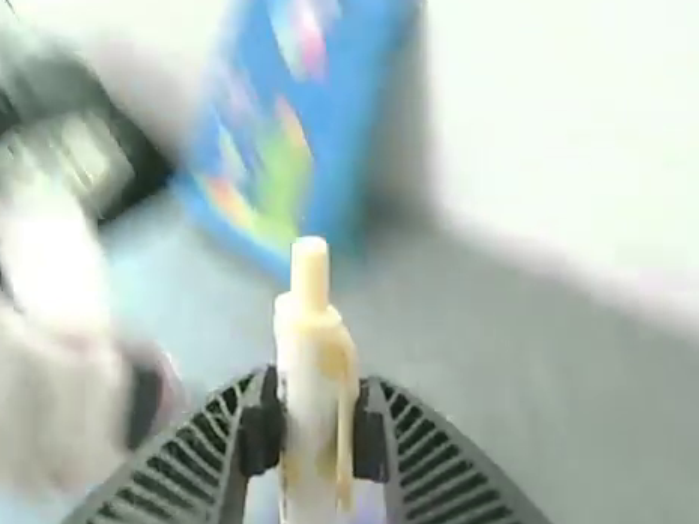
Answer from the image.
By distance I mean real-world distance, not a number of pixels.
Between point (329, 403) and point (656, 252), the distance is 46.1 cm.
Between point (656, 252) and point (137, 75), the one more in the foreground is point (656, 252).
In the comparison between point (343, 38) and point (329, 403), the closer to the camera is point (329, 403).
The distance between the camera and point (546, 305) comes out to 54.3 cm.
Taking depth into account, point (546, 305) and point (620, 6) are 22.7 cm apart.
